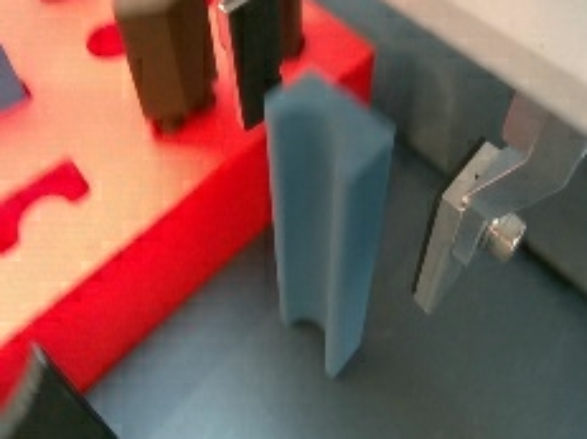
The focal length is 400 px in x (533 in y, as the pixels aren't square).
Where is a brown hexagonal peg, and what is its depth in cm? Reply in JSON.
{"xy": [158, 1], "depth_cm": 15.8}
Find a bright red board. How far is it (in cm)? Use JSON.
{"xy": [90, 277], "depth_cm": 16.0}
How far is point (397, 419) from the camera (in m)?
0.184
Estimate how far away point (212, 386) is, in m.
0.190
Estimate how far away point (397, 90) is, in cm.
26.3
